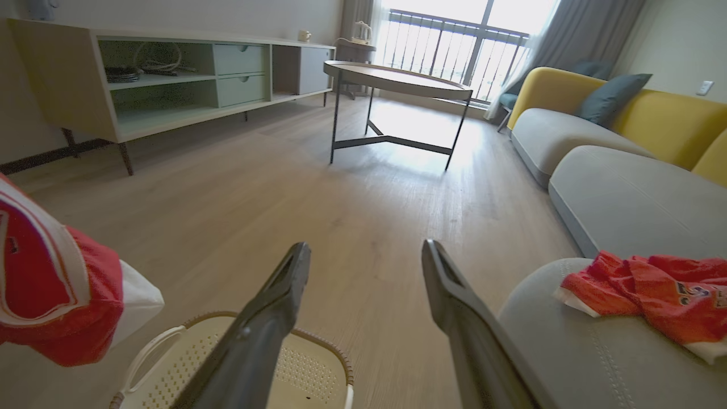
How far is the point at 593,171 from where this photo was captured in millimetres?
1093

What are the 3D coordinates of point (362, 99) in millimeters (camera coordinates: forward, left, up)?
(3166, 3, 1171)

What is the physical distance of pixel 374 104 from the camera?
10.222ft

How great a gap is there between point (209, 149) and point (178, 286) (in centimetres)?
95.7

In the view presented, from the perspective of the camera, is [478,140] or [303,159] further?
[478,140]

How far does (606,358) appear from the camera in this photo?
0.947ft

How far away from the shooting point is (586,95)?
2.19 meters

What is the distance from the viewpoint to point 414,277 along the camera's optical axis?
0.84m

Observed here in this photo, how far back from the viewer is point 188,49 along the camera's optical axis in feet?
4.30

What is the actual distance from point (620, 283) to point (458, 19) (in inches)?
144.13

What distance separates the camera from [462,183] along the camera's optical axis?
152.2cm

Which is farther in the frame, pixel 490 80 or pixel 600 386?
pixel 490 80

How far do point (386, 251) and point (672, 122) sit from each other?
175.7 centimetres

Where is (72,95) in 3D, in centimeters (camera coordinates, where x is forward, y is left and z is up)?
(95.7, 103.9, 38.6)

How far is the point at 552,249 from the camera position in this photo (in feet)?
3.52

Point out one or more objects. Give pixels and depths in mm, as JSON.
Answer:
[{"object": "round coffee table", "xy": [397, 80], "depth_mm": 1291}, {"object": "grey sofa", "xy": [613, 193], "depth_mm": 931}, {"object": "low cabinet", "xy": [142, 80], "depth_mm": 1058}]

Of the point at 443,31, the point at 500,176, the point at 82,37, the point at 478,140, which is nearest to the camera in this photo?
the point at 82,37

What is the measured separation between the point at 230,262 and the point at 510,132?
2597 millimetres
